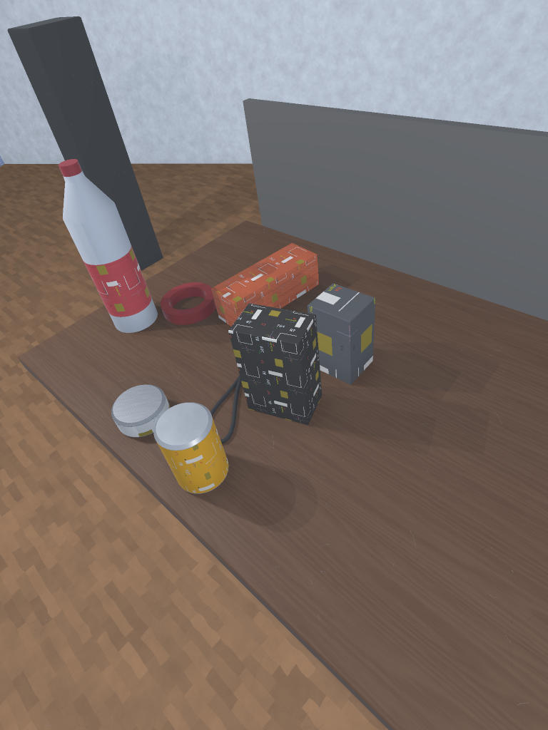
What's the distance from my viewpoint to the bottle at 106,251?
[A] 74.9 centimetres
[B] 144.0 centimetres
A
Tell me the distance from the camera to the can at 192,447.
[A] 52.2 centimetres
[B] 23.9 centimetres
[C] 77.2 centimetres
[D] 35.3 centimetres
A
is the box at 344,331 behind the spot at 273,291 depth-wise
[A] No
[B] Yes
A
